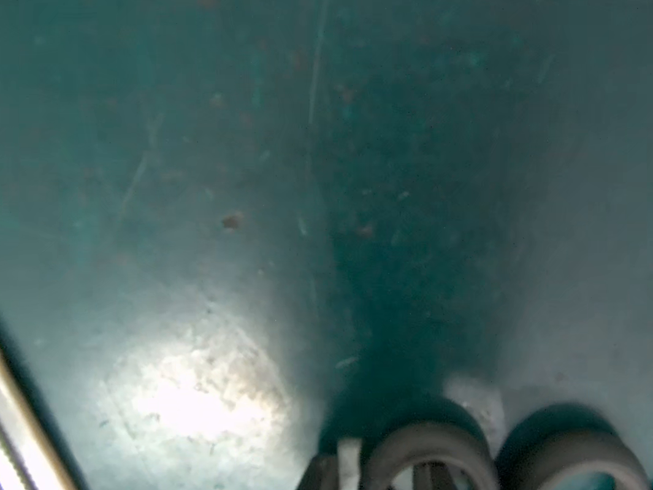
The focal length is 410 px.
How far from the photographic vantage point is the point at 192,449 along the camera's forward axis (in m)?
0.098

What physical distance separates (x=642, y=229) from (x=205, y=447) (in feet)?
0.346

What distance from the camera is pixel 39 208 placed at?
0.087 m

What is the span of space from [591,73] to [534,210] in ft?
0.083

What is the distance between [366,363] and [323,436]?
0.067ft

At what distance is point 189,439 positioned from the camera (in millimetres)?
97

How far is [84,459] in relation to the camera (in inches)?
3.93

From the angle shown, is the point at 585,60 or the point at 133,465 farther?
the point at 133,465

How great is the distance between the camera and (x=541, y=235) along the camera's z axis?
0.270 ft

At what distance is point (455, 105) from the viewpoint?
0.250ft

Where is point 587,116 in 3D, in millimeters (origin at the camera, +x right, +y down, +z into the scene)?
(50, -23, 76)

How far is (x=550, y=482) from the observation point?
87 mm

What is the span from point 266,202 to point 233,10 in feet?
0.106

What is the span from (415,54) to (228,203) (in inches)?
1.75

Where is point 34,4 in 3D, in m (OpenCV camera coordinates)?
(-0.051, -0.039, 0.077)

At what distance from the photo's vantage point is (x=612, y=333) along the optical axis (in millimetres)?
87

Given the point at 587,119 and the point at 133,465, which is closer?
the point at 587,119

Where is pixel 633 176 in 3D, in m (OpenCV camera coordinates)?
(0.061, -0.013, 0.078)

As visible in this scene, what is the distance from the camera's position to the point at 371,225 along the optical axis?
8.3 cm

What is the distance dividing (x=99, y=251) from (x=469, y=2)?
0.085 meters
